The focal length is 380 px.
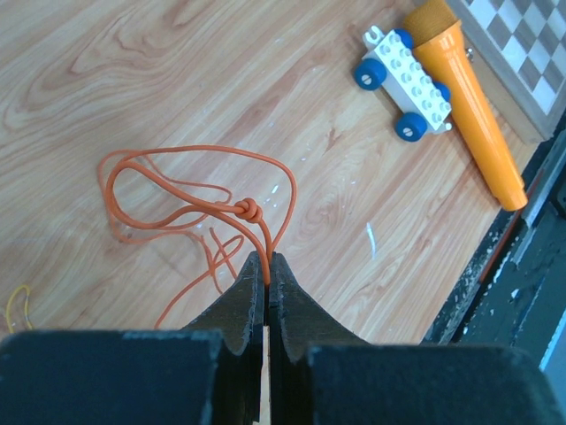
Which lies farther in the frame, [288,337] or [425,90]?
[425,90]

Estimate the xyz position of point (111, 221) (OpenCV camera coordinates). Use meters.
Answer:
(-0.119, 0.006, 0.262)

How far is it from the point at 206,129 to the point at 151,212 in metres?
0.076

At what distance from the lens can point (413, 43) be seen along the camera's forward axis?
365 mm

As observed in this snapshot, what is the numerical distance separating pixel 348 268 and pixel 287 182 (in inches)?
3.74

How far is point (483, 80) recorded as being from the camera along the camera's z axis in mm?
427

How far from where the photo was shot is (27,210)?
9.45 inches

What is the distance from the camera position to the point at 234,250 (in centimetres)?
29.9

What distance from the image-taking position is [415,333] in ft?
1.225

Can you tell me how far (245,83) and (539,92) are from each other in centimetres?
34.9

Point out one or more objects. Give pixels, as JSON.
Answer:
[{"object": "thin orange wire", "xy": [193, 204]}, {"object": "small yellow wire", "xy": [9, 305]}]

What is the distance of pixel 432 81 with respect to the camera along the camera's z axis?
38.1cm

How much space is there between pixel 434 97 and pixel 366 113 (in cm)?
6.4

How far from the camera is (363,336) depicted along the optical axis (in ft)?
1.138

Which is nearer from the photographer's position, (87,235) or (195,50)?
(87,235)

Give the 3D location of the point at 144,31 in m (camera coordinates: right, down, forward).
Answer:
(-0.103, -0.134, 0.280)

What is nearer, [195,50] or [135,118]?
[135,118]

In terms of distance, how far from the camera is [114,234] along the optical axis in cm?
26.2
